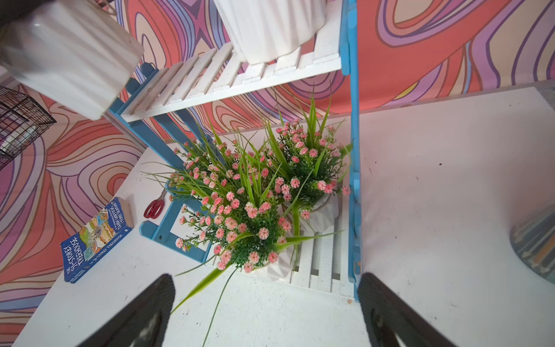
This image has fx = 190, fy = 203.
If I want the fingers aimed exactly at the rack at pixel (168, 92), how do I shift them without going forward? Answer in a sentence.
I'd say 4.9 inches left and 2.5 inches up.
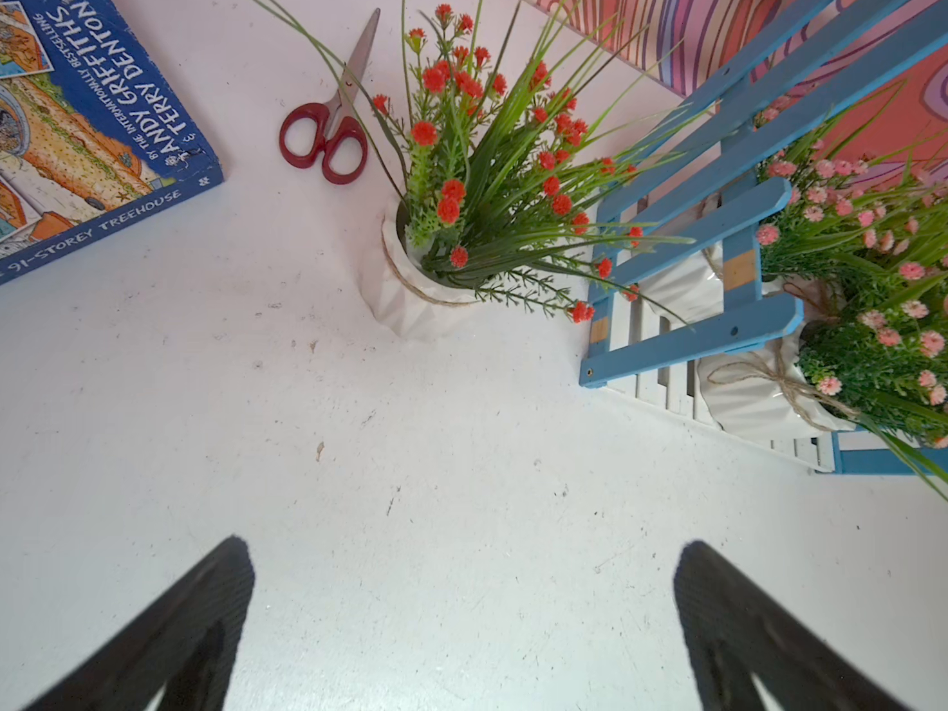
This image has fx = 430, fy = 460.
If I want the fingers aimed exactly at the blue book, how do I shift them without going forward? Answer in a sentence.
I'd say 9.4 inches left and 2.6 inches up.
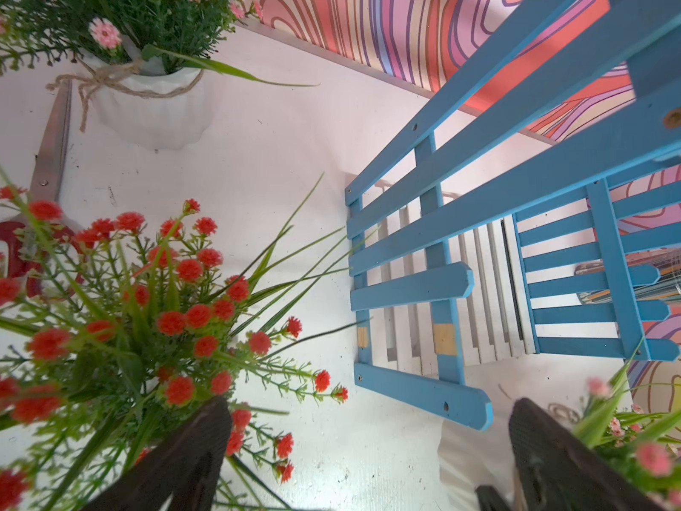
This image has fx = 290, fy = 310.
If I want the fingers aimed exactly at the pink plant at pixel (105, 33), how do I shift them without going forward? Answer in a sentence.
I'd say 4.9 inches left and 4.5 inches up.
